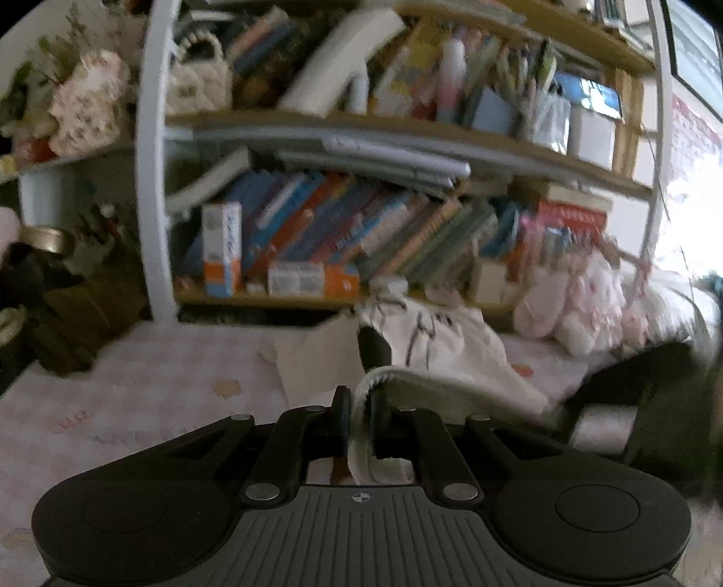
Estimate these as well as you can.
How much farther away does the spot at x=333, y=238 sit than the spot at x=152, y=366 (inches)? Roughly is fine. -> Looks like 7in.
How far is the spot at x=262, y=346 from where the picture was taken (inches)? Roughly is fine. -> Somewhere near 18in.
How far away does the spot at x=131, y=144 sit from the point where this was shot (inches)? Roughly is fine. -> Estimated at 16in.
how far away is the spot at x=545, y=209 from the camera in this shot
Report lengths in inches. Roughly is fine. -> That's 22in.
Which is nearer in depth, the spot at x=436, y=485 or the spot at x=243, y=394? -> Pretty sure it's the spot at x=436, y=485.
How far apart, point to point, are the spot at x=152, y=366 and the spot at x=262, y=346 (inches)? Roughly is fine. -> About 6in, straight-line.
